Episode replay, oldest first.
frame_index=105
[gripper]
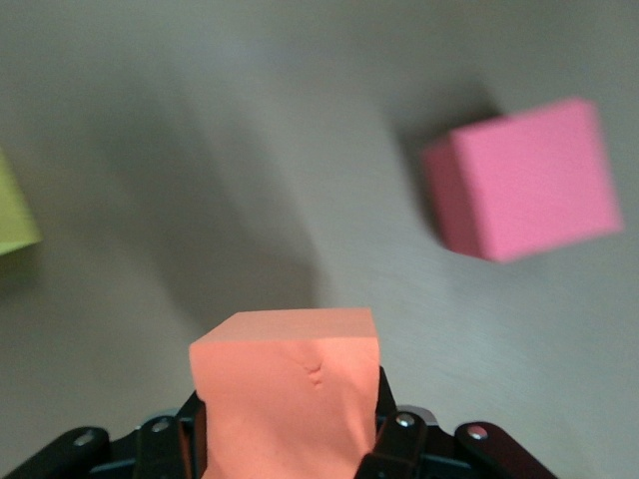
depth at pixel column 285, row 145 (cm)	22.9
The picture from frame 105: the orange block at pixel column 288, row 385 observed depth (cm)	12.4
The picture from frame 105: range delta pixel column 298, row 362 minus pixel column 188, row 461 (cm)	3.1
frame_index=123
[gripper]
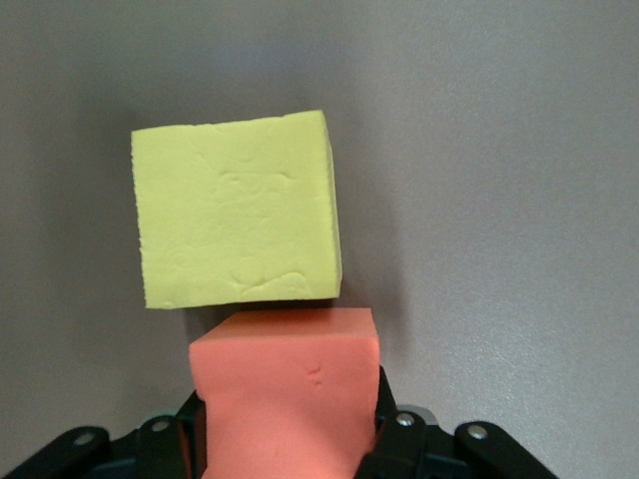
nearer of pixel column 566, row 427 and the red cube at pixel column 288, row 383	red cube at pixel column 288, row 383
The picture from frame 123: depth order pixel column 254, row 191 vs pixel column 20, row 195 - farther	pixel column 20, row 195
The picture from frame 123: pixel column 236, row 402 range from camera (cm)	12.4
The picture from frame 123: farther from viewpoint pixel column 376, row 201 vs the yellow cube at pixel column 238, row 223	pixel column 376, row 201
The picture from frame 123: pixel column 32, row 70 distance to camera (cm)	19.8
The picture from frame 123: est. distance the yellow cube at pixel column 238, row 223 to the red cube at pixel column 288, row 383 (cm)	5.4
